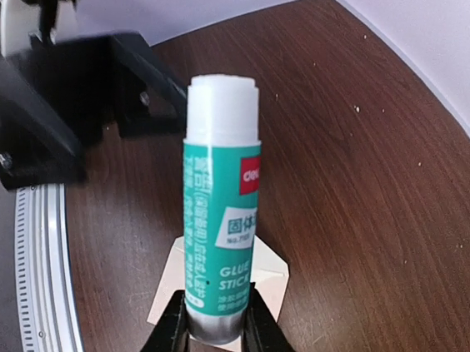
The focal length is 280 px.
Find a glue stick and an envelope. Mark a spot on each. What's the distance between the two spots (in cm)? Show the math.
Glue stick: at (221, 144), depth ≈ 6.5 cm
Envelope: at (269, 274), depth ≈ 32.8 cm
Offset across the image ≈ 17.2 cm
Depth offset = 32.8 - 6.5 = 26.3 cm
Distance = √(offset across the image² + depth offset²) = √(17.2² + 26.3²) = 31.4 cm
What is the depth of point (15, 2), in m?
0.116
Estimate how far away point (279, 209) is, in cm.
37.2
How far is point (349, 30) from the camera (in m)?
0.532
